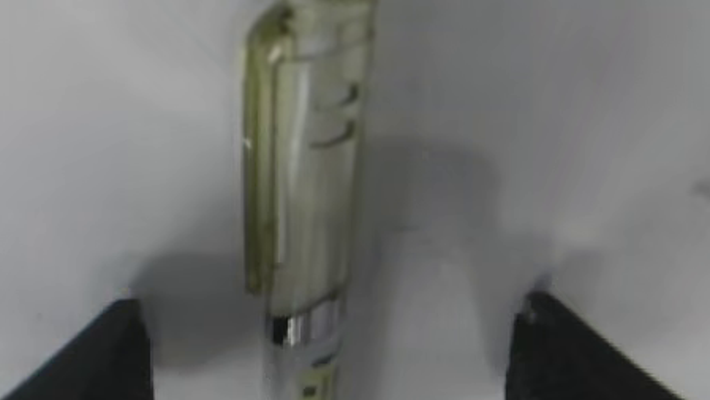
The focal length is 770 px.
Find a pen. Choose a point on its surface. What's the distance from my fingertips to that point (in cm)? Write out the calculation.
Where the fingertips would meet: pixel (326, 318), depth ≈ 12.1 cm
Pen: pixel (310, 43), depth ≈ 8.9 cm
Ahead = object depth - fingertip depth = 8.9 - 12.1 = -3.2 cm
Right of the fingertips ≈ -0.1 cm
Down from the fingertips ≈ -3.8 cm
Total distance = sqrt(ahead^2 + right^2 + down^2) = sqrt((-3.2)^2 + (-0.1)^2 + (-3.8)^2) = 5.0 cm
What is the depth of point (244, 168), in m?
0.103
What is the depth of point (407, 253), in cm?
11.4
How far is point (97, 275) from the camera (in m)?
0.118
